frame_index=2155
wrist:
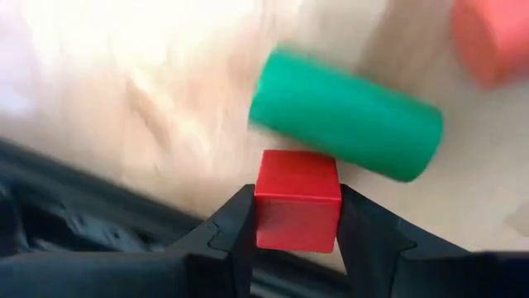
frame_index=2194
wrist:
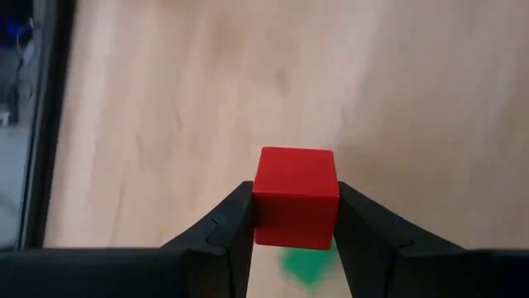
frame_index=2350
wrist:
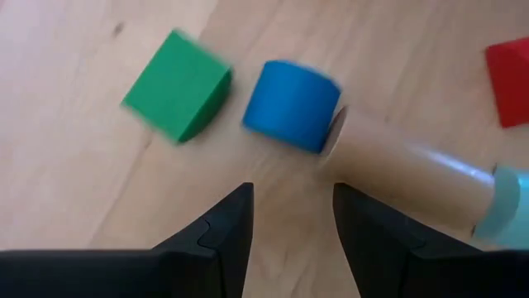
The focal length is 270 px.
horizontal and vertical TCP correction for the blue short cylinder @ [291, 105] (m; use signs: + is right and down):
-0.001, -0.037
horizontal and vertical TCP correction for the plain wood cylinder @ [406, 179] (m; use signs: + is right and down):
+0.039, -0.014
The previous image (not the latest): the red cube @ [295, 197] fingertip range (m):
0.020
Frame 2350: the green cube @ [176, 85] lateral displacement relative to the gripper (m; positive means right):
-0.045
